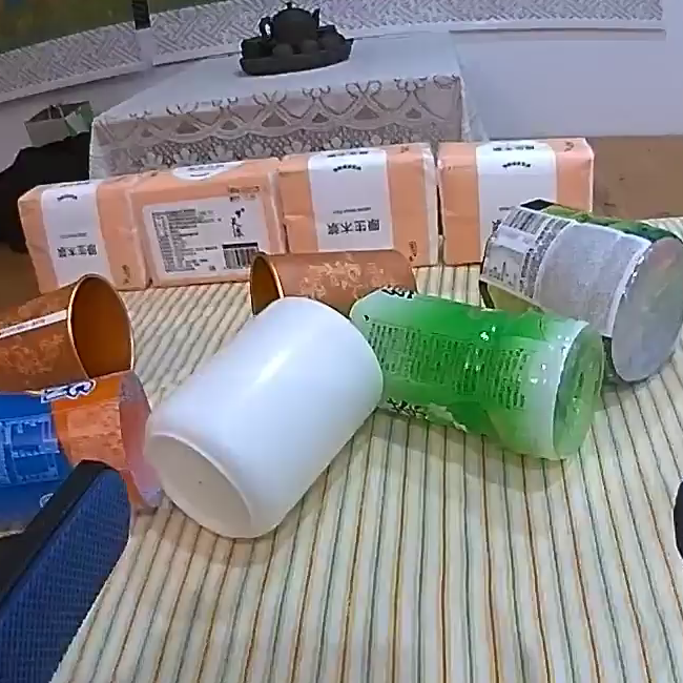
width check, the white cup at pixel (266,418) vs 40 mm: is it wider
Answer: Yes.
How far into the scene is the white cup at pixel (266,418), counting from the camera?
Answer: 24.8 cm.
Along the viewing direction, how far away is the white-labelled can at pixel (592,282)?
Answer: 31.0 cm.
